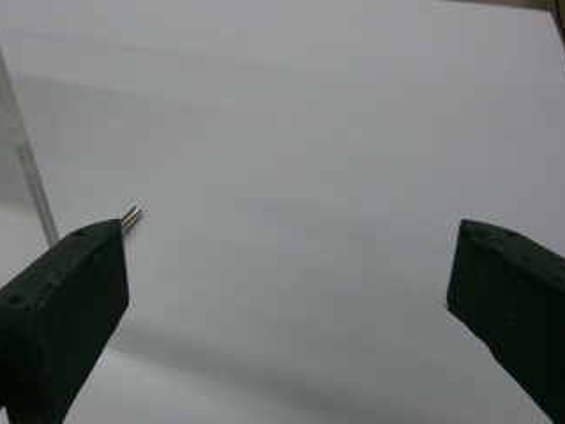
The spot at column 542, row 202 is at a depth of 215 mm.
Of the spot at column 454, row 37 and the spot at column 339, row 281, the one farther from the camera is the spot at column 454, row 37.
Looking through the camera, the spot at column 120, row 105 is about 268 mm away.
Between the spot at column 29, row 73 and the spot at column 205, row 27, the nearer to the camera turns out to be the spot at column 29, row 73.
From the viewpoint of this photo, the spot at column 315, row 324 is 164 mm away.
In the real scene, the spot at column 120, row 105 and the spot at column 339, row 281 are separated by 200 mm, point to point.
